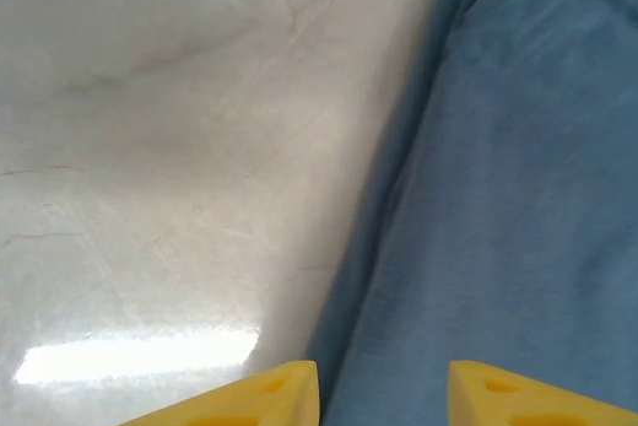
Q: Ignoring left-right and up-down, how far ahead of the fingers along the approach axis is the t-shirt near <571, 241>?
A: 8 cm in the pointing direction.
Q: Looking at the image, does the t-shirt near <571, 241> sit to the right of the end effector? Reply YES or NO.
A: YES
